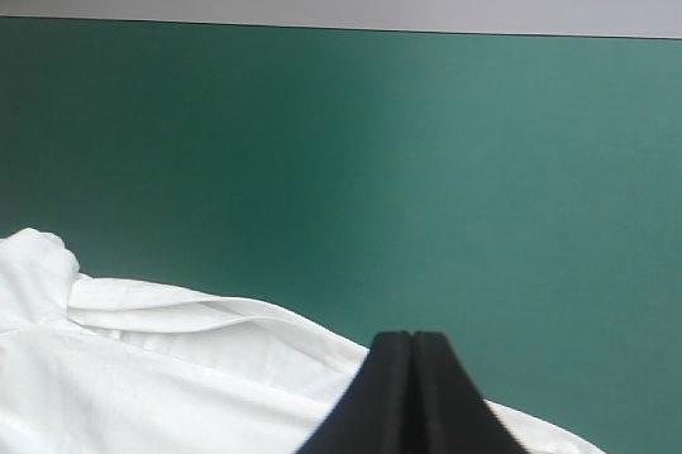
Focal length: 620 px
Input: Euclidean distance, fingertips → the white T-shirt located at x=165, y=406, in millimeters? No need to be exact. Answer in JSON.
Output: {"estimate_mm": 380}
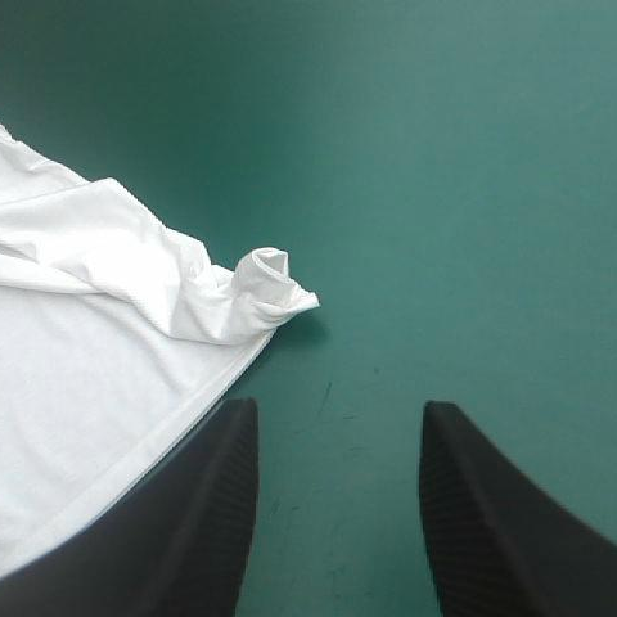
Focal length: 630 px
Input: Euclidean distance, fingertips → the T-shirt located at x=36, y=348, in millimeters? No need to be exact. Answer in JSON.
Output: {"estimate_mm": 425}
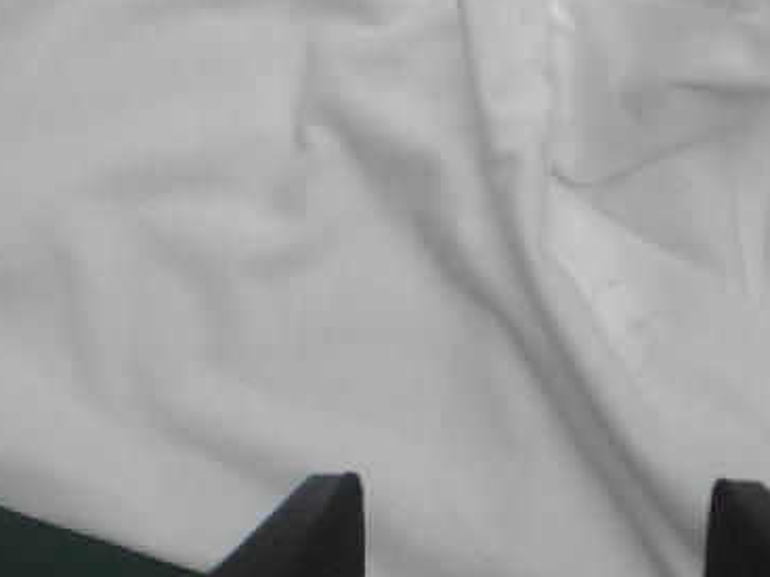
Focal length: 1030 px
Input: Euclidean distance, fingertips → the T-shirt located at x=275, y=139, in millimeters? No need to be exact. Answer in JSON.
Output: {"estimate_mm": 222}
